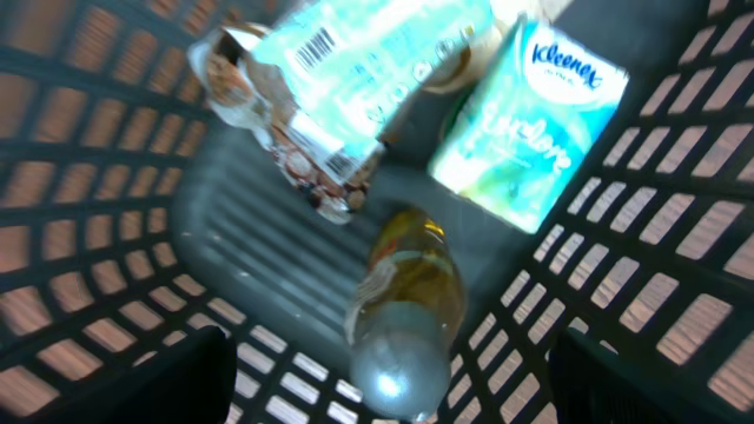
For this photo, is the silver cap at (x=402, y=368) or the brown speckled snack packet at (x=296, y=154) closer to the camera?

The silver cap

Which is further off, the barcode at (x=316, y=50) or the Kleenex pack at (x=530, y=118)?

The barcode

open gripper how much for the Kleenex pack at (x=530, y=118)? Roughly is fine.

Approximately 5 cm

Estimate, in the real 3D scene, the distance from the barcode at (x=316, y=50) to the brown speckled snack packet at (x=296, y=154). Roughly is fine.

Approximately 7 cm

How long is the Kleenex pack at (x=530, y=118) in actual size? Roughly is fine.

Approximately 7 cm

